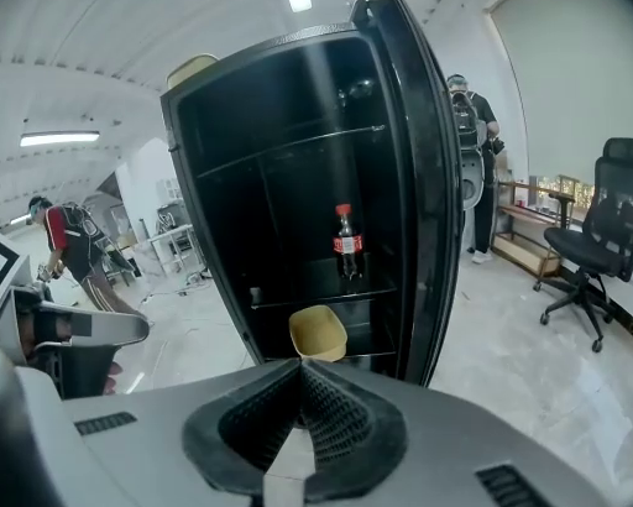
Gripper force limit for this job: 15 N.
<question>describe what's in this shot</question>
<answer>A gripper faces an open black cabinet holding a dark soda bottle and a yellowish container, in a white room with two people wearing gear on their backs and an office chair.</answer>
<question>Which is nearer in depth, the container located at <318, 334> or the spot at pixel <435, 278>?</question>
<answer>The spot at pixel <435, 278></answer>
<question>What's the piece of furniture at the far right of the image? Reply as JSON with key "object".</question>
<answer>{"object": "office chair"}</answer>
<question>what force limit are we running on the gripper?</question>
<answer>15 N</answer>
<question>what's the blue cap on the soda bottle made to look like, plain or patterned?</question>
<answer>The cap is red, not blue.</answer>
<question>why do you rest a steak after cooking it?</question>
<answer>So the juices redistribute.</answer>
